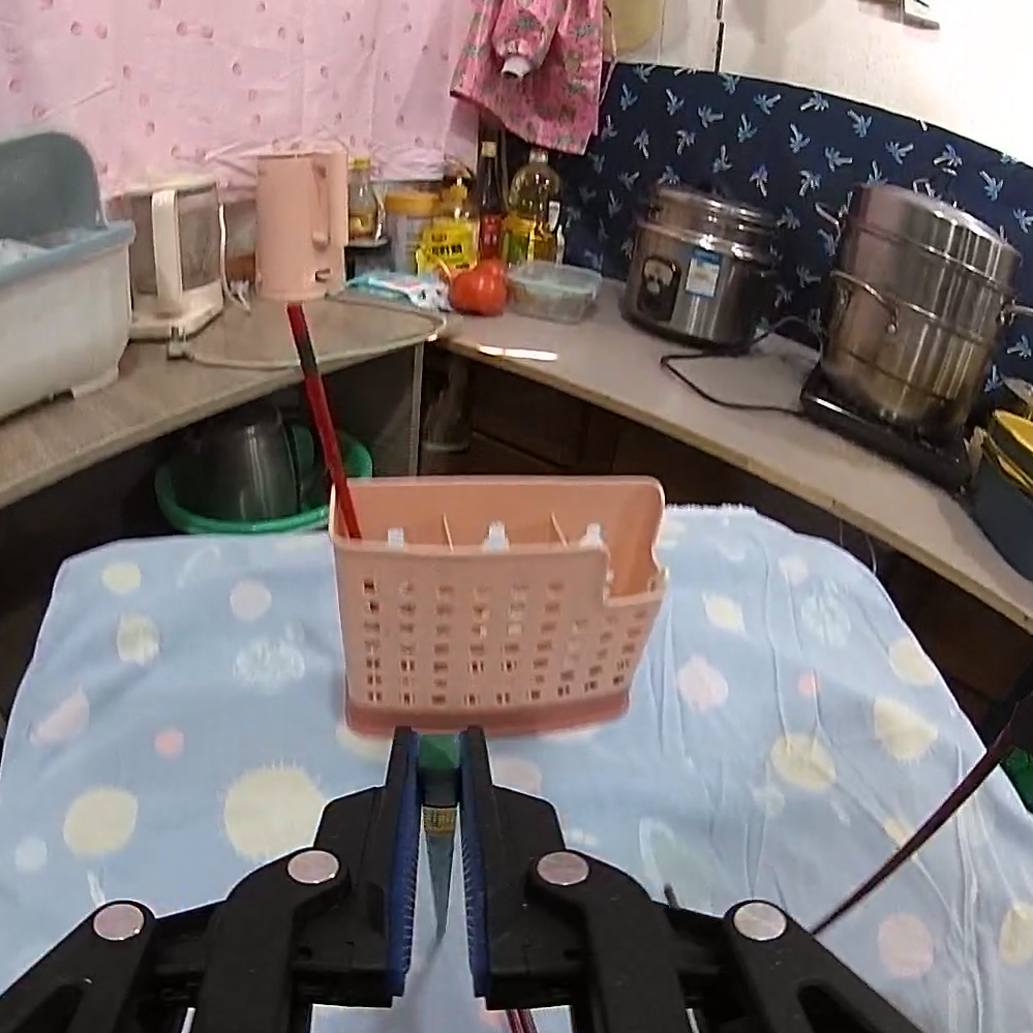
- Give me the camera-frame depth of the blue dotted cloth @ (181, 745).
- 37.0 centimetres
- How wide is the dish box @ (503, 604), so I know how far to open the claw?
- 17.7 centimetres
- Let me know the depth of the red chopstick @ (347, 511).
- 34.9 centimetres
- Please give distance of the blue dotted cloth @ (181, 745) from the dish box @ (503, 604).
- 22.1 centimetres
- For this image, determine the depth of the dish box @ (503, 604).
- 32.7 centimetres
